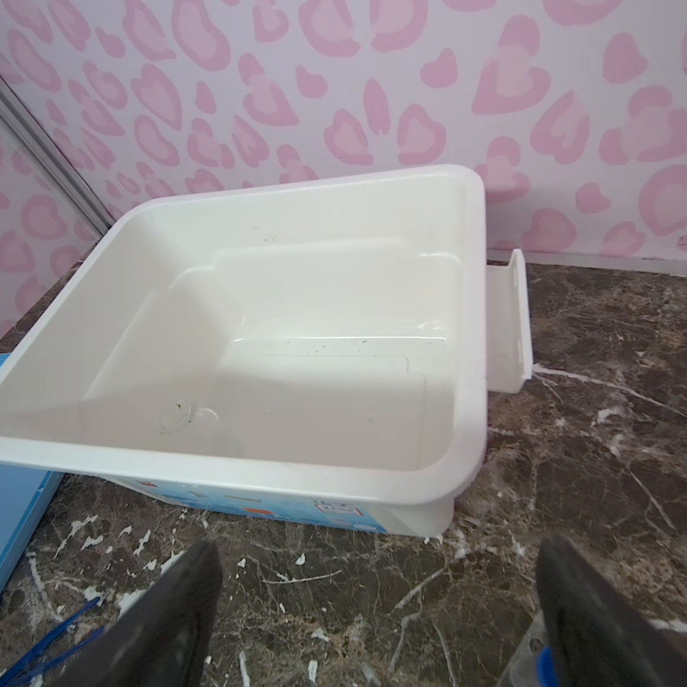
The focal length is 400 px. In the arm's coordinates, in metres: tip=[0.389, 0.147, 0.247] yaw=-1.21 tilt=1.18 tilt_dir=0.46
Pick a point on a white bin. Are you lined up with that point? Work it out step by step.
White bin: pixel (461, 346)
Where the gripper would land if it went straight down: (450, 644)
Gap right in the picture ≈ 0.033 m
Gap up in the picture ≈ 0.102 m
Picture right, in the arm's axes = (cos(yaw), sin(yaw)) = (cos(-1.21), sin(-1.21)) = (0.353, -0.936)
Picture up, in the arm's axes = (-sin(yaw), cos(yaw)) = (0.936, 0.353)
Move = gap right × picture right + gap up × picture up = 0.033 × (0.353, -0.936) + 0.102 × (0.936, 0.353) = (0.107, 0.005) m
Goal = tip + move = (0.389, 0.147) + (0.107, 0.005) = (0.496, 0.152) m
Distance to move = √(0.107² + 0.005²) = 0.107 m
Lined up (within 0.02 m)? 0.107 ≥ 0.02, so no
